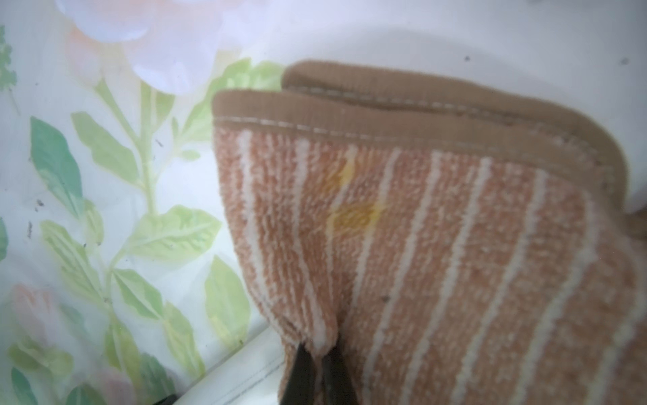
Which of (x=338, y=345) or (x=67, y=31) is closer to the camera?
(x=338, y=345)

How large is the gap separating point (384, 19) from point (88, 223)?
0.179 meters

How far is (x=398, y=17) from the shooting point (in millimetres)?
82

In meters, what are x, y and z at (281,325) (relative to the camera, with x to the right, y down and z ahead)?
(-0.013, 0.038, 0.078)

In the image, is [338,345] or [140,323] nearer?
[338,345]

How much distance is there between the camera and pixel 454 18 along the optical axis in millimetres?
79

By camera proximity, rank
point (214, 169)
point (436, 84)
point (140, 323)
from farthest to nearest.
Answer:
1. point (140, 323)
2. point (214, 169)
3. point (436, 84)

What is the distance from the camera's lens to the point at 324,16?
8.7 cm

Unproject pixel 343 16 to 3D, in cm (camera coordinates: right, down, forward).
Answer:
(1.0, -6.7, 8.6)

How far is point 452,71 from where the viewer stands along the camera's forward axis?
0.081 m

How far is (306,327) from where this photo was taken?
7.5cm

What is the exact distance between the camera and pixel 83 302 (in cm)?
14.3

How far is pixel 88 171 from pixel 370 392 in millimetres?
170

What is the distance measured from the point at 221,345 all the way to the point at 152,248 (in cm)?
6.3

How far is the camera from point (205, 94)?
4.05 inches

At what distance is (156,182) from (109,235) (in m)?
0.046

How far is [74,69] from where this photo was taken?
0.373 ft
